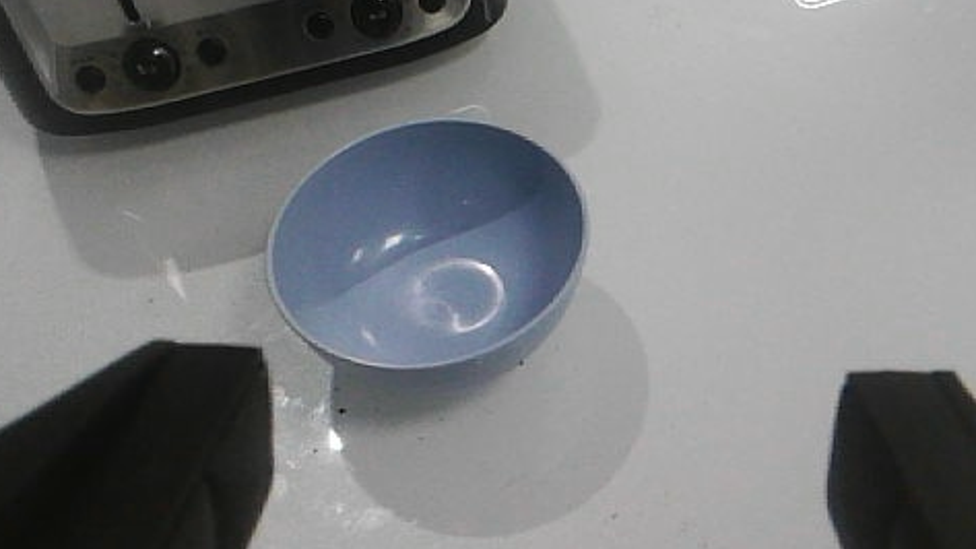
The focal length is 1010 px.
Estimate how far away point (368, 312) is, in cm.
45.3
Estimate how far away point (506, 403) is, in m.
0.429
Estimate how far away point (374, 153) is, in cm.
46.2
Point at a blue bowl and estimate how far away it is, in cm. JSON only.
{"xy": [426, 250], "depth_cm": 47.5}
